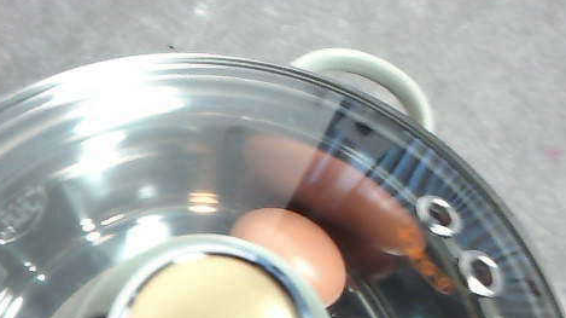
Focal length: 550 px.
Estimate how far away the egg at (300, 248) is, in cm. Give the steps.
Actual size ≈ 5.5 cm
Endpoints: (252, 211), (345, 282)
Apparent size = sqrt((345 - 252)^2 + (282 - 211)^2) = 117 px
Depth = focal length * actual size / apparent size = 550 * 5.5 / 117 = 25.9 cm
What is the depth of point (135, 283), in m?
0.12
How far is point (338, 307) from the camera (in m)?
0.27
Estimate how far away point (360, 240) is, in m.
0.24
